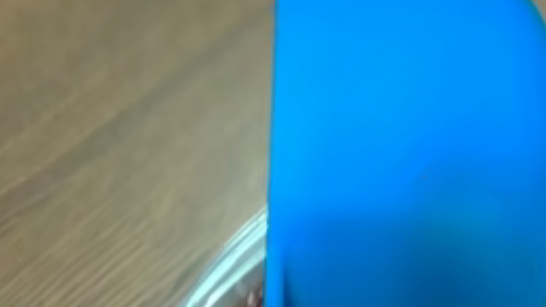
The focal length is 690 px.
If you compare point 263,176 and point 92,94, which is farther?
point 92,94

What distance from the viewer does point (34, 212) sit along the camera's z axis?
1.242 feet

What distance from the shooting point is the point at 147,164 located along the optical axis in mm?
371

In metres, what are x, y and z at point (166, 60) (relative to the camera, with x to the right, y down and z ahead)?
(-0.059, -0.052, 0.382)

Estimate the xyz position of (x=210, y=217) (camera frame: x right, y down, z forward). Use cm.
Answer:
(-3.2, 3.3, 35.8)

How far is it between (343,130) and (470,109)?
20 mm

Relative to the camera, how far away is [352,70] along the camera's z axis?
0.100m

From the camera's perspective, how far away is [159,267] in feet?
1.173

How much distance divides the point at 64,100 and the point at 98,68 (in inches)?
1.03

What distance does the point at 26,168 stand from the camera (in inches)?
15.19

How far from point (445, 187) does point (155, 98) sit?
29.6cm

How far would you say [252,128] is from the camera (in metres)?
0.364

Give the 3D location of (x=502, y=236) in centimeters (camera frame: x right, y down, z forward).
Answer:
(3.4, 1.2, 10.1)

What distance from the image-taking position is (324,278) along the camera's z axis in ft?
0.319

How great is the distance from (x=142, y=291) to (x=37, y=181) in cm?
8.8

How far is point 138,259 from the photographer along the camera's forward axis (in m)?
0.361

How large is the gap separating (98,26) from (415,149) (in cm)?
32.8

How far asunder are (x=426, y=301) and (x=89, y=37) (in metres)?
0.333

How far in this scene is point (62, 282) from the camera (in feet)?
1.204
